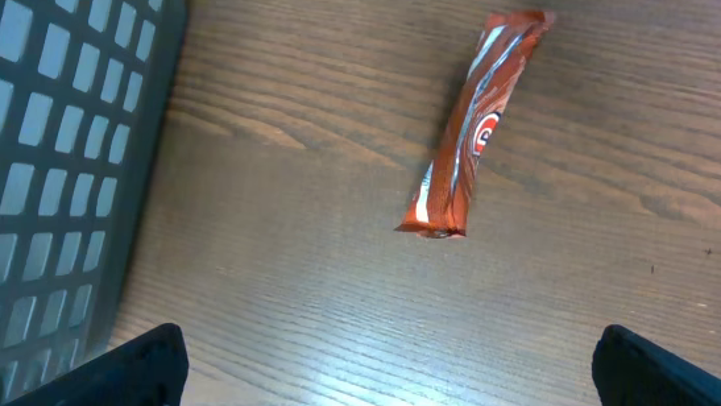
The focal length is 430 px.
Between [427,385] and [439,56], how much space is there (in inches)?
9.48

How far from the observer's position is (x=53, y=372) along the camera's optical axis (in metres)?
0.284

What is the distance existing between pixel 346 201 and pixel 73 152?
17.2cm

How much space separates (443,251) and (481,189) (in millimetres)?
53

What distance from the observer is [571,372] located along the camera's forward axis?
0.284m

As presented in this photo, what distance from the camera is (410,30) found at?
1.062 feet

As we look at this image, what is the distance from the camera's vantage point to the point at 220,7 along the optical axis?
0.355 meters

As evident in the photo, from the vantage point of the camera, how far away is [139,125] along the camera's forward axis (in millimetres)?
318

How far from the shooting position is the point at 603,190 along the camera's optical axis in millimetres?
289

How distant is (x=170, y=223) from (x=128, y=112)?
0.091 metres

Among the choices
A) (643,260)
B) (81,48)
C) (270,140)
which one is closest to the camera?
(81,48)

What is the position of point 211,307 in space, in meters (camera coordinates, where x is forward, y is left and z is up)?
(0.336, 0.114, -0.080)

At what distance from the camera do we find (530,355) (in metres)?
0.290

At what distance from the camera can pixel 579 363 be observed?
0.283 m

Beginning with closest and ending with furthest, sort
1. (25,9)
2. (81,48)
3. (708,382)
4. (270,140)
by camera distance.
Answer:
(708,382), (25,9), (81,48), (270,140)

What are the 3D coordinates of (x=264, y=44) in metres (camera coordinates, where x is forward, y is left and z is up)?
(0.345, 0.076, 0.127)

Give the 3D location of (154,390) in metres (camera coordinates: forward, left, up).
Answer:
(0.090, 0.042, -0.038)

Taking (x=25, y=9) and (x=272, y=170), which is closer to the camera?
(x=25, y=9)

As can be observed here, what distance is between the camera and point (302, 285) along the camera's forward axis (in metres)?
0.324

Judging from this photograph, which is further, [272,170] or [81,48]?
[272,170]

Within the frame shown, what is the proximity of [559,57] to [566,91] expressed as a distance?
2.6cm

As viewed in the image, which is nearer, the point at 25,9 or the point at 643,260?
the point at 25,9

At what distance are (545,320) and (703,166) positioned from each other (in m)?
0.152
